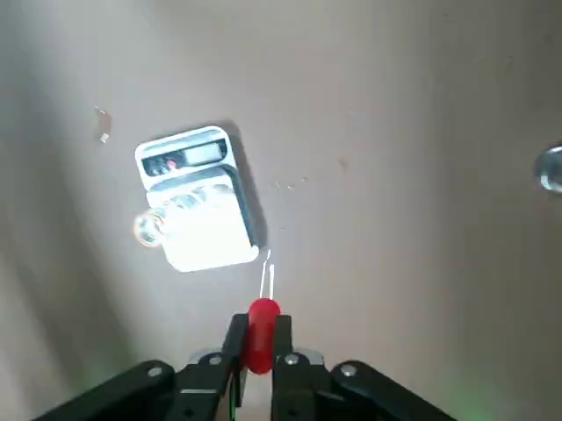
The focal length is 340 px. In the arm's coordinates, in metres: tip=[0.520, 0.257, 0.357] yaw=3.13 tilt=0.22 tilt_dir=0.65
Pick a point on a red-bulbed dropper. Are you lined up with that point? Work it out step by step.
Red-bulbed dropper: at (262, 335)
Where the gripper would land: (263, 330)
Gap right in the image ≈ 0.004 m
Gap up in the image ≈ 0.008 m
Image right, in the arm's axes = (cos(yaw), sin(yaw)) = (cos(3.13), sin(3.13)) = (-1.000, 0.012)
Image up, in the arm's axes = (-sin(yaw), cos(yaw)) = (-0.012, -1.000)
Move = gap right * image right + gap up * image up = 0.004 * (-1.000, 0.012) + 0.008 * (-0.012, -1.000) = (-0.004, -0.008) m
Goal = tip + move = (0.520, 0.257) + (-0.004, -0.008) = (0.516, 0.249) m
Length of the move = sqrt((-0.004)^2 + (-0.008)^2) = 0.009 m
Lined up (within 0.02 m)? 0.009 < 0.02, so yes
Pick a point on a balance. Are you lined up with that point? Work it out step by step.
Balance: at (205, 237)
Where the gripper would land: (263, 330)
Gap right in the image ≈ -0.165 m
Gap up in the image ≈ -0.070 m (measured parallel to the ground, though from here the point appears above the landing spot)
Image right, in the arm's axes = (cos(yaw), sin(yaw)) = (cos(3.13), sin(3.13)) = (-1.000, 0.012)
Image up, in the arm's axes = (-sin(yaw), cos(yaw)) = (-0.012, -1.000)
Move = gap right * image right + gap up * image up = -0.165 * (-1.000, 0.012) + (-0.070) * (-0.012, -1.000) = (0.166, 0.068) m
Goal = tip + move = (0.520, 0.257) + (0.166, 0.068) = (0.686, 0.325) m
Length of the move = sqrt(0.166^2 + 0.068^2) = 0.179 m
Lined up (within 0.02 m)? 0.179 >= 0.02, so no
